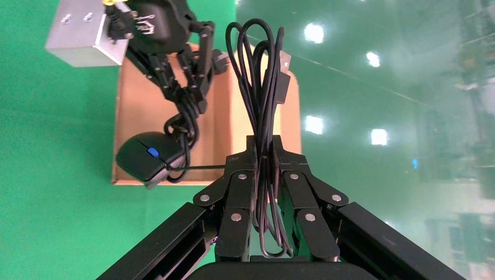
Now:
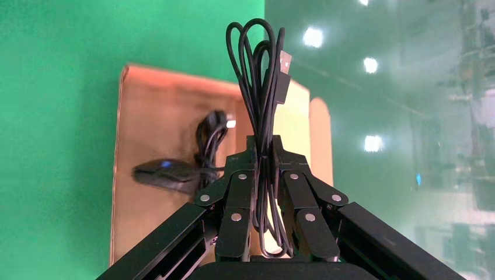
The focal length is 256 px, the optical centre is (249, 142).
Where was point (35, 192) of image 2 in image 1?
[61, 126]
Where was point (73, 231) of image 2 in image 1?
[88, 156]
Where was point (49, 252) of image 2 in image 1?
[72, 169]
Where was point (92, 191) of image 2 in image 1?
[101, 129]
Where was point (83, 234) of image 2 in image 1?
[95, 159]
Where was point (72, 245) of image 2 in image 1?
[87, 166]
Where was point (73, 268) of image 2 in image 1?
[89, 182]
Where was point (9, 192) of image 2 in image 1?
[44, 125]
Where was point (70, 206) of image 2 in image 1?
[86, 139]
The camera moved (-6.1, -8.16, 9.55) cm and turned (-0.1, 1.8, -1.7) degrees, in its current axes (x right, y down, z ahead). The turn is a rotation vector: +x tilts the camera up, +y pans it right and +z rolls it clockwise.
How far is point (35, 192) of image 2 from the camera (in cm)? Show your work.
In image 1: (61, 126)
Lens distortion: small
Corrected for the turn = (61, 126) rotated by (0.1, -1.8, 1.7) degrees = (49, 119)
Shift in y = 119 − 192 = -73 px
Pixels from centre = 119 − 142 = -23 px
Depth = (focal length × move down − pixels from centre × move ahead) / shift = (256 × (-8.16) − (-23) × 9.55) / (-73) = (-2088.96 − (-219.65)) / (-73) = -1869.31 / (-73) = 25.6 cm
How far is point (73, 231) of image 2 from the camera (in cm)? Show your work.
In image 1: (88, 156)
Lens distortion: small
Corrected for the turn = (88, 156) rotated by (0.1, -1.8, 1.7) degrees = (76, 151)
Shift in y = 151 − 231 = -80 px
Pixels from centre = 151 − 142 = 9 px
Depth = (focal length × move down − pixels from centre × move ahead) / shift = (256 × (-8.16) − 9 × 9.55) / (-80) = (-2088.96 − 85.95) / (-80) = -2174.91 / (-80) = 27.2 cm
